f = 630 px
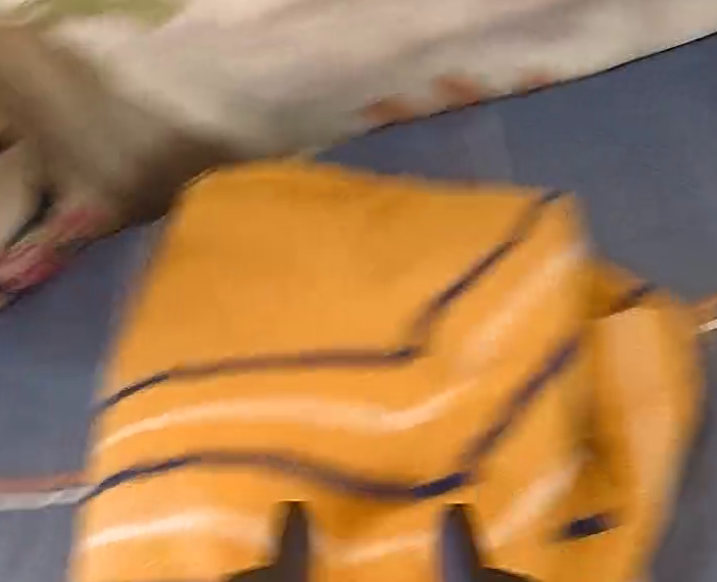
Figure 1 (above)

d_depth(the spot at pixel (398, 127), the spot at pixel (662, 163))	8.1 centimetres
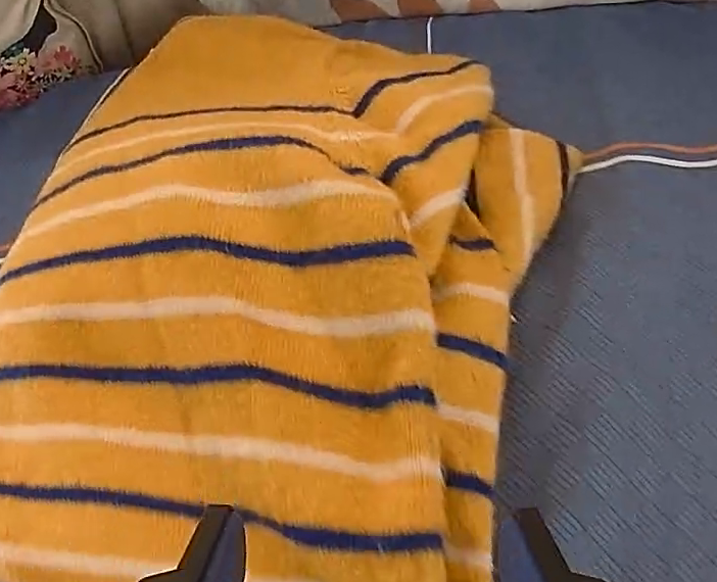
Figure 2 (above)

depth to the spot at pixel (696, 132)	26.0 centimetres
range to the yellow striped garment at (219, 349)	17.8 centimetres
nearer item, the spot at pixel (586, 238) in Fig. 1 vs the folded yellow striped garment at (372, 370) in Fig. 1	The folded yellow striped garment at (372, 370) in Fig. 1
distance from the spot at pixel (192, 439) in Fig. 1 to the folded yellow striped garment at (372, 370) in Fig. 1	5.7 centimetres
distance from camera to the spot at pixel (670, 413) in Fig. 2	19.1 centimetres
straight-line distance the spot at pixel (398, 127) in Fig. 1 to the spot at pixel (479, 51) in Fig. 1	6.2 centimetres
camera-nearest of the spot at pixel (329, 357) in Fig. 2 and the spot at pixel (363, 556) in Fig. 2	The spot at pixel (363, 556) in Fig. 2
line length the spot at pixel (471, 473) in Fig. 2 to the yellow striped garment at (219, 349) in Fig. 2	7.9 centimetres
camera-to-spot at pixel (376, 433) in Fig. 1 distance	16.2 centimetres
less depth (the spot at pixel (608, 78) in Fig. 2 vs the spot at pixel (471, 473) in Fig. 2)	The spot at pixel (471, 473) in Fig. 2
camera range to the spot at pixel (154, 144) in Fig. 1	36.6 centimetres
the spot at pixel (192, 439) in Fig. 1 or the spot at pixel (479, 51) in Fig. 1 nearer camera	The spot at pixel (192, 439) in Fig. 1
